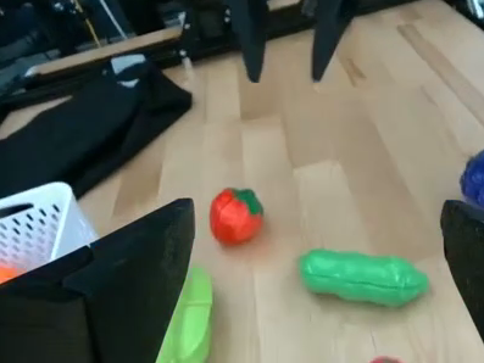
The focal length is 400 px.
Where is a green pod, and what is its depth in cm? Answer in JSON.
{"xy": [376, 279], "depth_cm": 25.7}
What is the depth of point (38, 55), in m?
2.906
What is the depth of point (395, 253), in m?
0.296
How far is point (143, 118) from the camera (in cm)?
48.9
